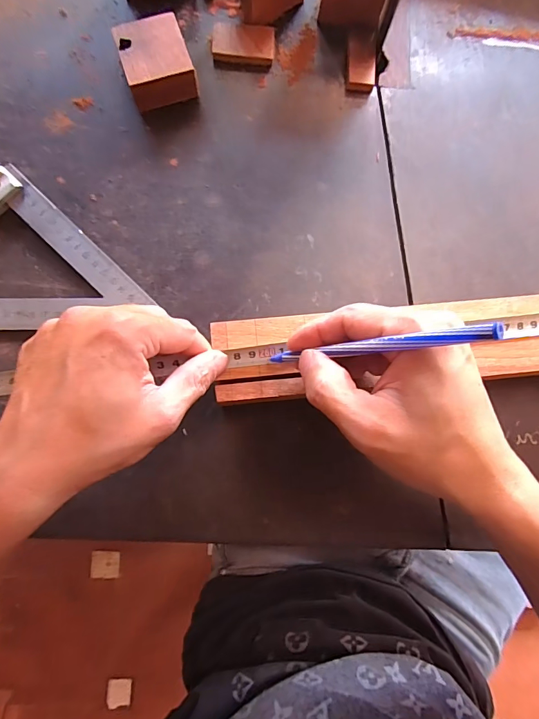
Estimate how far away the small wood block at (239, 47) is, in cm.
36.9
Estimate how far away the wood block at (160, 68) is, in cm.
34.4
